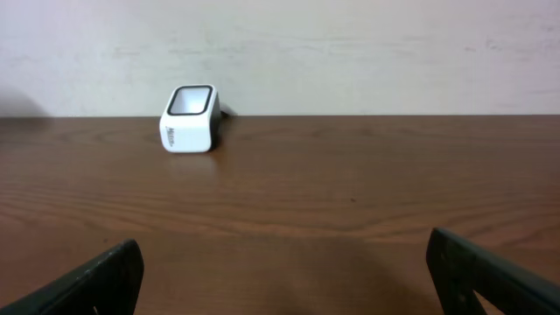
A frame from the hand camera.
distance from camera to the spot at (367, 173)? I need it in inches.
16.0
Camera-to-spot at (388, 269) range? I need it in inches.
10.7
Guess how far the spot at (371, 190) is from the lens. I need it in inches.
14.8
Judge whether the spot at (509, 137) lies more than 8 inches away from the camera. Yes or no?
yes
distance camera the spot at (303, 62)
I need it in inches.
21.3
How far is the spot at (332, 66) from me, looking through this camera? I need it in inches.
21.2
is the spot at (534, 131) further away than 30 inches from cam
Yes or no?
no
